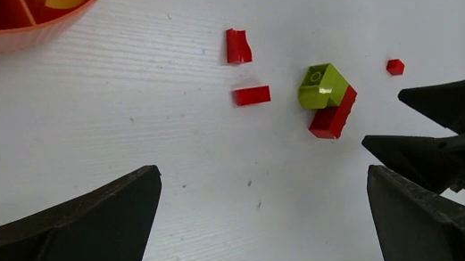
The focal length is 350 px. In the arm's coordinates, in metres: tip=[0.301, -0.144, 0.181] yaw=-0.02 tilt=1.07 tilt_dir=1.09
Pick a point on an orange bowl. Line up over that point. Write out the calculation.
Orange bowl: at (31, 27)
Where the gripper would land: (137, 158)
Gap right in the picture: about -0.077 m
Gap up in the picture: about 0.066 m
Picture right, in the arm's axes = (cos(yaw), sin(yaw)) = (cos(-0.02), sin(-0.02)) = (1.000, -0.020)
Picture up, in the arm's axes = (-sin(yaw), cos(yaw)) = (0.020, 1.000)
Move = gap right * picture right + gap up * picture up = -0.077 * (1.000, -0.020) + 0.066 * (0.020, 1.000) = (-0.076, 0.068) m
Target = tip + move = (0.301, -0.144) + (-0.076, 0.068) = (0.225, -0.076) m
Length of the move = sqrt((-0.076)^2 + 0.068^2) = 0.102 m
Lined up before the move (within 0.02 m)? 0.102 >= 0.02, so no
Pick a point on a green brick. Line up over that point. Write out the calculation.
Green brick: at (322, 89)
Where the gripper would land: (137, 158)
Gap right in the picture: about 0.182 m
Gap up in the picture: about 0.067 m
Picture right, in the arm's axes = (cos(yaw), sin(yaw)) = (cos(-0.02), sin(-0.02)) = (1.000, -0.020)
Picture up, in the arm's axes = (-sin(yaw), cos(yaw)) = (0.020, 1.000)
Move = gap right * picture right + gap up * picture up = 0.182 * (1.000, -0.020) + 0.067 * (0.020, 1.000) = (0.183, 0.063) m
Target = tip + move = (0.301, -0.144) + (0.183, 0.063) = (0.484, -0.081) m
Length of the move = sqrt(0.183^2 + 0.063^2) = 0.194 m
Lined up before the move (within 0.02 m)? 0.194 >= 0.02, so no
